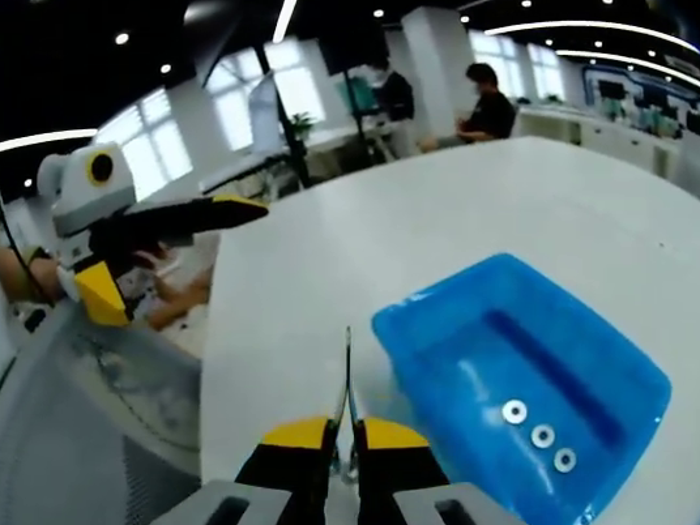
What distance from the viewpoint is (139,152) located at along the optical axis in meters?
3.09

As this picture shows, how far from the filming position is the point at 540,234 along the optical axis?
0.30 metres

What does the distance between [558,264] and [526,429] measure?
0.20 meters

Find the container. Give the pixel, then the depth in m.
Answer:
(443, 355), 0.193 m

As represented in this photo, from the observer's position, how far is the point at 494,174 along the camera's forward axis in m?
0.52

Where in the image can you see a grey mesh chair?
(84,400)

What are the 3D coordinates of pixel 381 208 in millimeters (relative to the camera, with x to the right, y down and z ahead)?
(56, -94, 474)

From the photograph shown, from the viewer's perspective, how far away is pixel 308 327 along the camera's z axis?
0.26 meters

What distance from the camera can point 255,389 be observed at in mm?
206

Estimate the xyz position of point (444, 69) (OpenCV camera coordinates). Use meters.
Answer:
(1.247, -2.552, 2.840)

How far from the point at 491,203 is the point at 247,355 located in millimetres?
412

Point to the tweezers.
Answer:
(348, 372)

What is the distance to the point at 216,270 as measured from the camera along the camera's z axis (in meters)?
0.43

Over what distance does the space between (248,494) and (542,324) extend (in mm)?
203

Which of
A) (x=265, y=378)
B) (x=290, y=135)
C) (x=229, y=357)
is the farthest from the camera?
(x=290, y=135)

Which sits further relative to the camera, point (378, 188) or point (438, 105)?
point (438, 105)

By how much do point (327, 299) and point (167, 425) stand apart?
20.8 centimetres

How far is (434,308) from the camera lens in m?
0.18

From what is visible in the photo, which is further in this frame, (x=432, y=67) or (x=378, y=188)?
(x=432, y=67)

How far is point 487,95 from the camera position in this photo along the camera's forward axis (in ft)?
5.01
